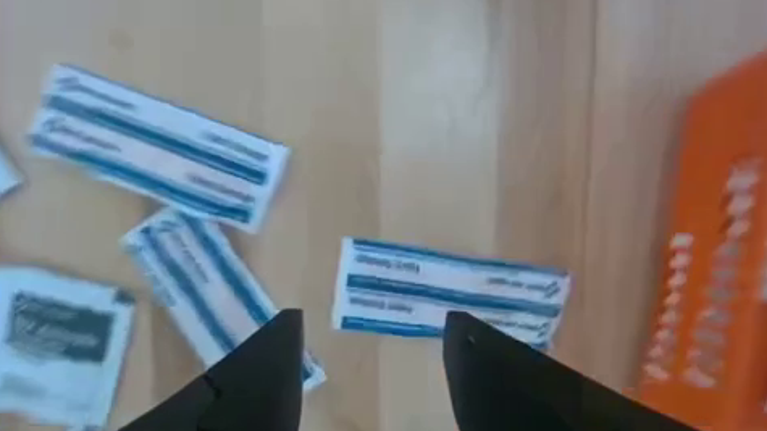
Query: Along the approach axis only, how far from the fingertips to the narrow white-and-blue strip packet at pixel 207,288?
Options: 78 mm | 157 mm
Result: 78 mm
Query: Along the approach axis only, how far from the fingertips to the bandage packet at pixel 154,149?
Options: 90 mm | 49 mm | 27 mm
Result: 90 mm
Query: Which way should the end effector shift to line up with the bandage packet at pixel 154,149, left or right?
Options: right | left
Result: left
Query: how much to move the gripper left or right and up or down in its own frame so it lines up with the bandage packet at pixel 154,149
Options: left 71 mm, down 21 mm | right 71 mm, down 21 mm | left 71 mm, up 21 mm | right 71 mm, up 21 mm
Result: left 71 mm, up 21 mm
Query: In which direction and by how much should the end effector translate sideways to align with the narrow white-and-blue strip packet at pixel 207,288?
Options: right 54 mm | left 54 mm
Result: left 54 mm
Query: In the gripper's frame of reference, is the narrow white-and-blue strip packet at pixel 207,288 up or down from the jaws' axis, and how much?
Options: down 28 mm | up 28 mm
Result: down 28 mm
